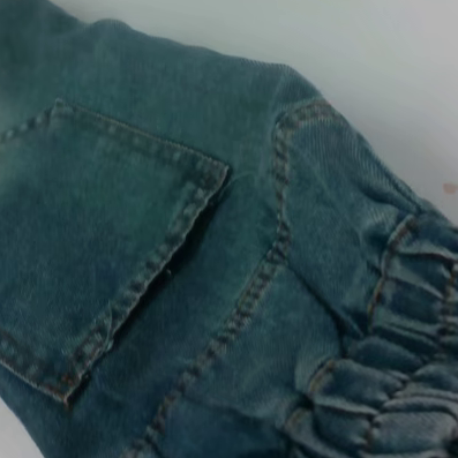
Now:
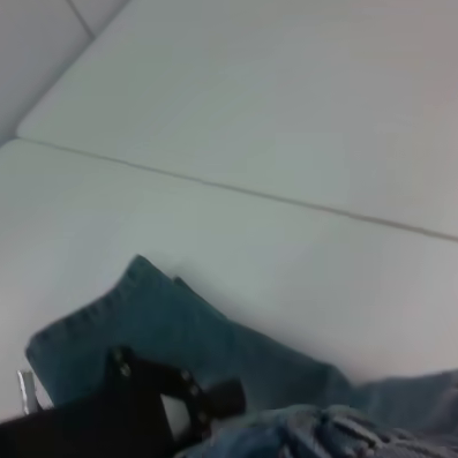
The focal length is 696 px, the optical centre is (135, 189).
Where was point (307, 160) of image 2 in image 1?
out of view
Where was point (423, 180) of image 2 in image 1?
out of view
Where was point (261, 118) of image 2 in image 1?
out of view
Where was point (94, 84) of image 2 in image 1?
out of view
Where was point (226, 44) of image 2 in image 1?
out of view
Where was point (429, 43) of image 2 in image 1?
out of view
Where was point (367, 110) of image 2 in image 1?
out of view
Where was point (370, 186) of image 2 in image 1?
out of view
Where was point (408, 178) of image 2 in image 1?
out of view
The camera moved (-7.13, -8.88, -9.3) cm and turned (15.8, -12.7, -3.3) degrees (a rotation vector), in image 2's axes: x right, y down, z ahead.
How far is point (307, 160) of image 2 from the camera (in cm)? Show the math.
Same point in image 1: out of view, so can't triangulate
Depth by eye ≈ 61.8 cm
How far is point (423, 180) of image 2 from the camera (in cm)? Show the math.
Same point in image 1: out of view, so can't triangulate
Depth by eye ≈ 53.7 cm
